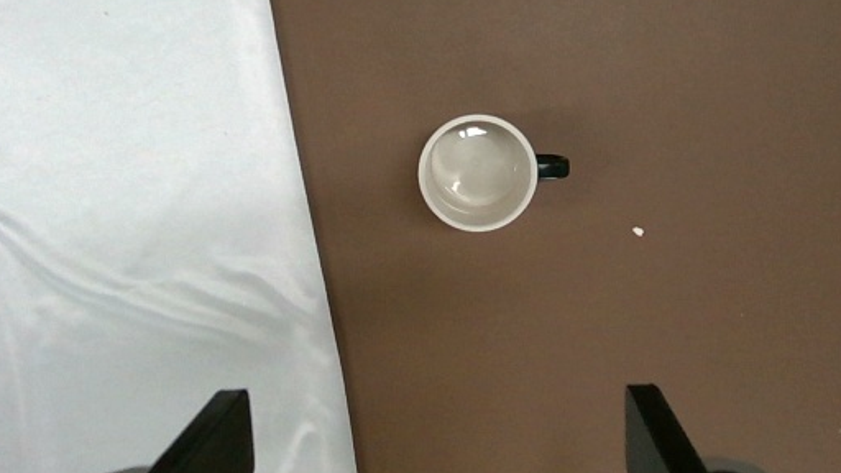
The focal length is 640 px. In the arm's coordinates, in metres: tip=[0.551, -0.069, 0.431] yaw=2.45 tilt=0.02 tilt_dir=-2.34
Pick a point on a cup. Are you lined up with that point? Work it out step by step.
Cup: pixel (480, 166)
Spot straight below the gripper: (465, 182)
Gap right in the picture ≈ 0.015 m
Gap up in the picture ≈ 0.015 m
Picture right, in the arm's axes = (cos(yaw), sin(yaw)) = (cos(2.45), sin(2.45)) = (-0.770, 0.638)
Picture up, in the arm's axes = (-sin(yaw), cos(yaw)) = (-0.638, -0.770)
Move = gap right · picture right + gap up · picture up = 0.015 · (-0.770, 0.638) + 0.015 · (-0.638, -0.770) = (-0.021, -0.002) m
Target = tip + move = (0.551, -0.069) + (-0.021, -0.002) = (0.530, -0.071) m
Length of the move = √((-0.021)² + (-0.002)²) = 0.021 m
Lined up (within 0.02 m)? 0.021 ≥ 0.02, so no
